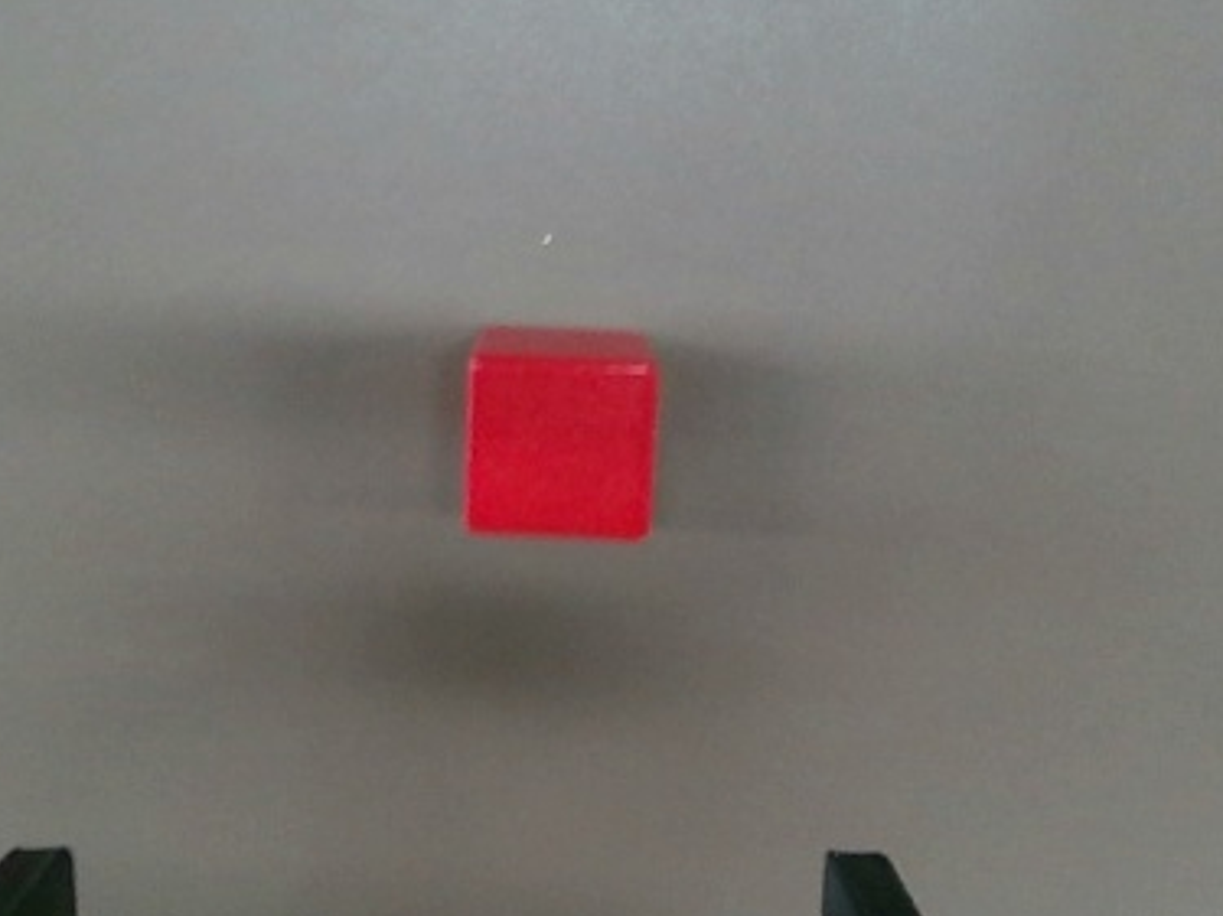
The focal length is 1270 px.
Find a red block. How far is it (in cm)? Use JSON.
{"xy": [562, 405], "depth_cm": 33.0}
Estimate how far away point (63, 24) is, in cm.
35.4
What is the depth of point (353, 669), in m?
0.398
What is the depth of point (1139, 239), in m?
0.367
